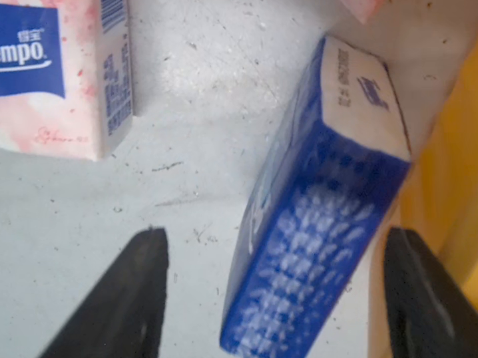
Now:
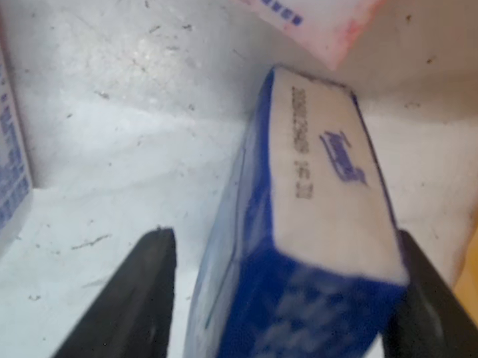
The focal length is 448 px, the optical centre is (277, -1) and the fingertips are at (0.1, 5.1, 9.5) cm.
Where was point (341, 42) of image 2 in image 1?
[371, 0]
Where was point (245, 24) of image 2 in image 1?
out of view
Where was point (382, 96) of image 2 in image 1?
[406, 67]
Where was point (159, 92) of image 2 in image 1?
[234, 47]
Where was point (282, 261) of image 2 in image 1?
[327, 133]
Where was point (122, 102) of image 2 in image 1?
[206, 52]
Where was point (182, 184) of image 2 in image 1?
[242, 125]
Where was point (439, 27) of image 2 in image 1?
[452, 14]
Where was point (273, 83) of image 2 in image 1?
[325, 44]
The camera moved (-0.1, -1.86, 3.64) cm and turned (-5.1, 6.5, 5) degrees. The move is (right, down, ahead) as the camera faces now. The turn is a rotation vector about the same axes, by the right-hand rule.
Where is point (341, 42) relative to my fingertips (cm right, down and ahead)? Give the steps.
In image 1: (371, 0)
Lens distortion: small
Without the rotation = (371, 0) rotated by (5.1, -6.5, -5) degrees = (317, -46)
Disparity in y = -46 − 42 = -88 px
Pixels from centre = -46 − (-1) = -45 px
Depth = (focal length × move down − pixels from centre × move ahead) ÷ disparity = (448 × (-1.86) − (-45) × 3.64) ÷ (-88) = (-833.28 − (-163.8)) ÷ (-88) = -669.48 ÷ (-88) = 7.6 cm
Right of the camera = (x − centre x) × depth ÷ focal length = (341 − 277) × 7.6 ÷ 448 = 1.1 cm
Down from the camera = (y − centre y) × depth ÷ focal length = (42 − (-1)) × 7.6 ÷ 448 = 0.7 cm
Offset = (right, down, depth) − fingertips = (1.1, 0.7, 7.6) − (0.1, 5.1, 9.5) = (1.0, -4.4, -1.9) cm
Between the fingers? no
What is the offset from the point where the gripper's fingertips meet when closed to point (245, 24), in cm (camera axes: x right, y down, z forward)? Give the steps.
In image 1: out of view, so can't triangulate
Depth ≈ 10.9 cm
Right of the camera = (x − centre x) × depth ÷ focal length = (245 − 277) × 10.9 ÷ 448 = -0.8 cm
Down from the camera = (y − centre y) × depth ÷ focal length = (24 − (-1)) × 10.9 ÷ 448 = 0.6 cm
Offset = (right, down, depth) − fingertips = (-0.8, 0.6, 10.9) − (0.1, 5.1, 9.5) = (-0.9, -4.5, 1.4) cm
Between the fingers? no
